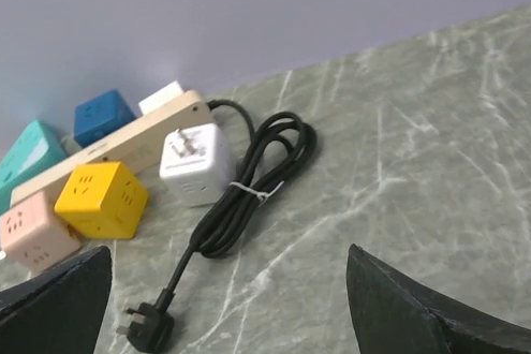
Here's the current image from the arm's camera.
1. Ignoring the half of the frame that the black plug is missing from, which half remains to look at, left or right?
Left.
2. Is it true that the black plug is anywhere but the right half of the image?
Yes.
